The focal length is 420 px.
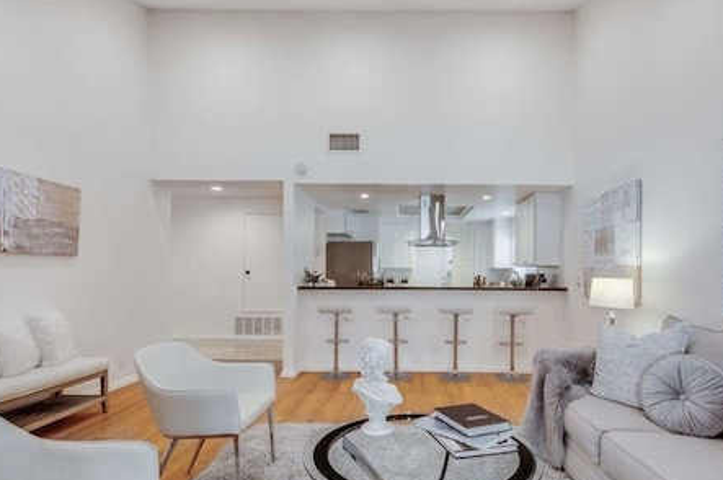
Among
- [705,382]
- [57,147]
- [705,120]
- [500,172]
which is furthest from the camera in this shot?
[500,172]

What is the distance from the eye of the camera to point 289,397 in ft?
13.7

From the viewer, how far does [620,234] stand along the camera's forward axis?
361 centimetres

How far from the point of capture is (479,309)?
5075 millimetres

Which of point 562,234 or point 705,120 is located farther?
point 562,234

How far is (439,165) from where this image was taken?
5049 millimetres

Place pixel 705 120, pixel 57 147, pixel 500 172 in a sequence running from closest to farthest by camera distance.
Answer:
pixel 705 120 < pixel 57 147 < pixel 500 172

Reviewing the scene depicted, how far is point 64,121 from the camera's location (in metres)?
4.30

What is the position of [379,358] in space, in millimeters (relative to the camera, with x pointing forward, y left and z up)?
(1903, -91, -548)

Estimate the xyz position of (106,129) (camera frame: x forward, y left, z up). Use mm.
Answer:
(4762, 2547, 1087)

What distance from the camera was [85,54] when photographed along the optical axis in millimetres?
4588

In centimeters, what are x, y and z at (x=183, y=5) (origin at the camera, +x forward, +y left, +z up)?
(537, 198, 264)

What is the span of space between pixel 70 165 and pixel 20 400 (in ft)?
7.13

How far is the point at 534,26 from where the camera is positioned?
506 cm

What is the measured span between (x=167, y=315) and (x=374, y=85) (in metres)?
3.80

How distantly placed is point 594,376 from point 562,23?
4.41 m

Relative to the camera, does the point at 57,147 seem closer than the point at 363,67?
Yes

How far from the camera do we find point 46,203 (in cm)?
403

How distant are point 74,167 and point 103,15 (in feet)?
5.51

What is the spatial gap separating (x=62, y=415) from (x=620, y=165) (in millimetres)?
5104

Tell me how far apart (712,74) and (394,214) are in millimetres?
5269

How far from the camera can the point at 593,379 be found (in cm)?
234

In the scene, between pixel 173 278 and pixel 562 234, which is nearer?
pixel 562 234
